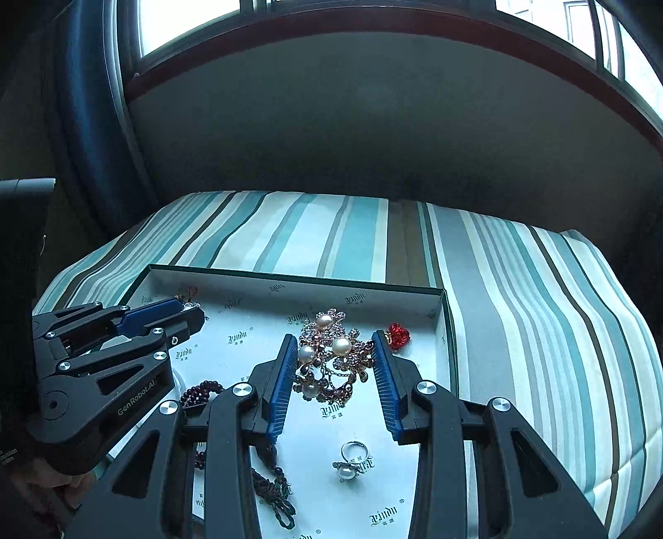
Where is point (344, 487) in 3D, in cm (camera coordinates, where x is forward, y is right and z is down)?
(12.8, 0.7, 14.1)

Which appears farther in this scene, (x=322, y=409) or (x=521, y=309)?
(x=521, y=309)

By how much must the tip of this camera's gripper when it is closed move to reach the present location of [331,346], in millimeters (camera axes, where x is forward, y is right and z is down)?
(-9, -3, -3)

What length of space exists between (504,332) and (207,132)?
0.81m

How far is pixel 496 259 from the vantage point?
29.8cm

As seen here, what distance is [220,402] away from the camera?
6.7cm

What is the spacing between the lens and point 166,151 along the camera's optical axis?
631mm

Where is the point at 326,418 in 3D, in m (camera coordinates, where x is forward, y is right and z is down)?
(0.166, -0.006, 0.103)

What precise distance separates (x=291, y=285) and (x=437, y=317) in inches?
5.23

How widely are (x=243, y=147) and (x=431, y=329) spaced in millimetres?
660

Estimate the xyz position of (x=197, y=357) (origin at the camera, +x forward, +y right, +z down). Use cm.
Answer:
(20.4, -12.7, 7.4)

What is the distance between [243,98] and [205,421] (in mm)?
700

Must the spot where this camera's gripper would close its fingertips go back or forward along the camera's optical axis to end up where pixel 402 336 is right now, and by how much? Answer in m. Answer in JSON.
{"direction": "forward", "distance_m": 0.072}

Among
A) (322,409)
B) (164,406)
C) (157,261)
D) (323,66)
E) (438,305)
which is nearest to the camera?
(164,406)

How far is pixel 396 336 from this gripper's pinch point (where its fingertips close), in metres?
0.09

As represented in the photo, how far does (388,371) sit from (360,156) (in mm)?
598

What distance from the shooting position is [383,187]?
0.63 m

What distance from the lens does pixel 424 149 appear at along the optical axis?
53.2cm

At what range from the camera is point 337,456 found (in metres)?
0.14

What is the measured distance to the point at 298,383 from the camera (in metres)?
0.12

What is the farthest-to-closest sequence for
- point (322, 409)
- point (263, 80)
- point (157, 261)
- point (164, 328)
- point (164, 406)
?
point (263, 80)
point (157, 261)
point (322, 409)
point (164, 328)
point (164, 406)

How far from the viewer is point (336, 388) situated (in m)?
0.12

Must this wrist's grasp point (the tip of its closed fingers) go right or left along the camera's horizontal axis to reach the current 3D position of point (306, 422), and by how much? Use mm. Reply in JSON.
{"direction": "left", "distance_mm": 22}

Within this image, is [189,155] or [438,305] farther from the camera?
[189,155]

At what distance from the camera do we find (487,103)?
0.40 meters

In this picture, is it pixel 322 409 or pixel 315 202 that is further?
pixel 315 202

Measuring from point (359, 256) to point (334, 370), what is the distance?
0.20m
